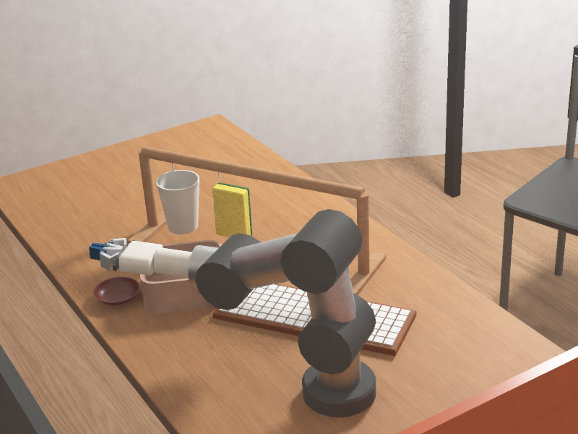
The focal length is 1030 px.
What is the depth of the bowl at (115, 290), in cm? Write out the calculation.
Physical size: about 8.9 cm
Endpoints: (94, 295), (139, 286)
Size in the image = sqrt((139 - 94)^2 + (295 - 286)^2) = 46 px
Distance = focal length * physical size / size in the image = 1030 * 8.9 / 46 = 199.3 cm
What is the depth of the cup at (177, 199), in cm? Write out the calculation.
Physical size: about 13.3 cm
Endpoints: (177, 170), (177, 233)
Size in the image = 233 - 170 = 63 px
Distance = focal length * physical size / size in the image = 1030 * 13.3 / 63 = 217.4 cm
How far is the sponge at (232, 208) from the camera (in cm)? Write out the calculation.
Physical size: about 7.7 cm
Endpoints: (214, 210), (250, 207)
Size in the image = sqrt((250 - 214)^2 + (210 - 207)^2) = 36 px
Distance = focal length * physical size / size in the image = 1030 * 7.7 / 36 = 220.3 cm
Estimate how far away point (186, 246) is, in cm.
205.2
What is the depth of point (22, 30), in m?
4.12
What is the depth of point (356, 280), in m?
2.01
